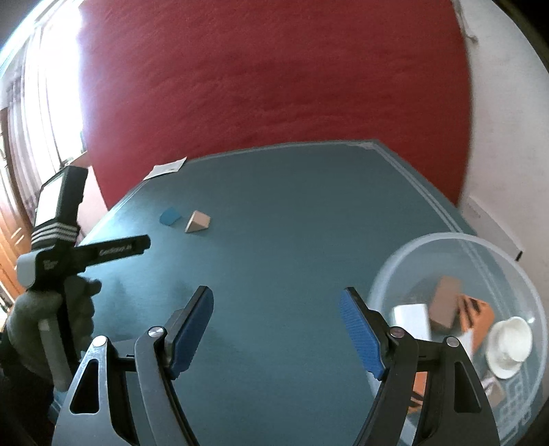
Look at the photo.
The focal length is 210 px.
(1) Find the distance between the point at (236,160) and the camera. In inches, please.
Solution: 22.1 inches
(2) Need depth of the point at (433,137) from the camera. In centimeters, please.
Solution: 58.0 centimeters
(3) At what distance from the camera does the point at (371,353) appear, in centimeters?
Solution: 6.7 centimeters
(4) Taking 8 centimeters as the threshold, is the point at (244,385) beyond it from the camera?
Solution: Yes
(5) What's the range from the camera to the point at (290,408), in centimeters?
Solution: 11.3 centimeters
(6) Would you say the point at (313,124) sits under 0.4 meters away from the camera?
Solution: No
